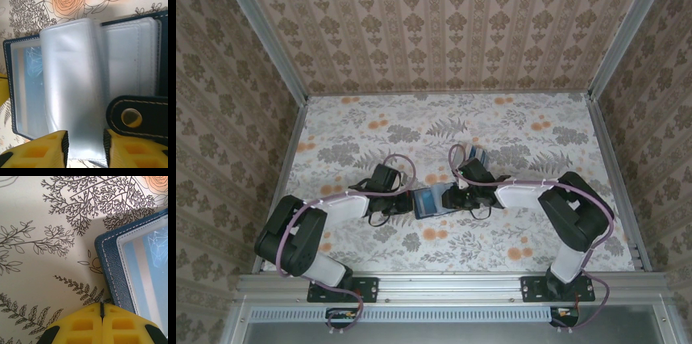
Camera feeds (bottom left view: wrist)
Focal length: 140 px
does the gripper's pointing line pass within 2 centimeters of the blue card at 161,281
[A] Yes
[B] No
B
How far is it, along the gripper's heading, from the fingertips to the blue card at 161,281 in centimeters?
1.6 centimeters
